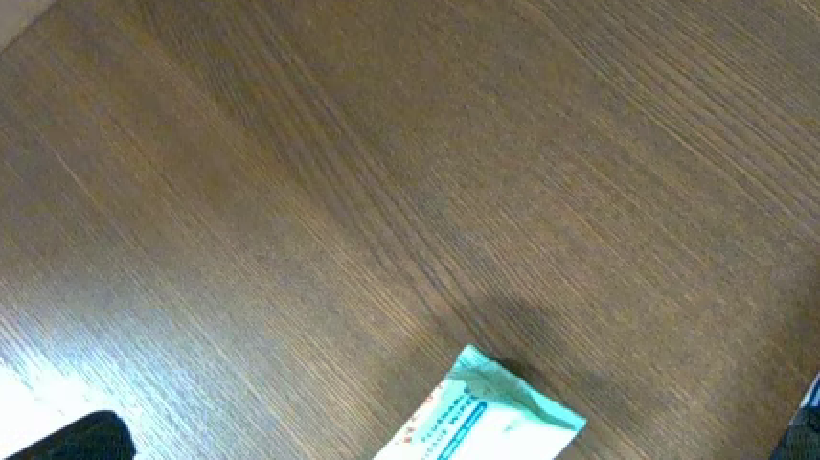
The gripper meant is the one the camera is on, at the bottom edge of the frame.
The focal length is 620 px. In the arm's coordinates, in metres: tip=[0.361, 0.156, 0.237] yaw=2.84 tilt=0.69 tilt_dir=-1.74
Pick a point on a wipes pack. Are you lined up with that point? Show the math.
Wipes pack: pixel (485, 432)
Spot straight below the gripper: (525, 394)
Error right in the picture ≈ -0.018 m
Error up in the picture ≈ -0.016 m
Picture right, in the arm's axes = (cos(yaw), sin(yaw)) = (cos(2.84), sin(2.84)) = (-0.955, 0.297)
Picture up, in the arm's axes = (-sin(yaw), cos(yaw)) = (-0.297, -0.955)
Move = error right × picture right + error up × picture up = -0.018 × (-0.955, 0.297) + (-0.016) × (-0.297, -0.955) = (0.022, 0.010) m
New position = tip + move = (0.361, 0.156) + (0.022, 0.010) = (0.383, 0.166) m
Distance to move = √(0.022² + 0.010²) = 0.024 m
Lined up (within 0.02 m)? 0.024 ≥ 0.02, so no
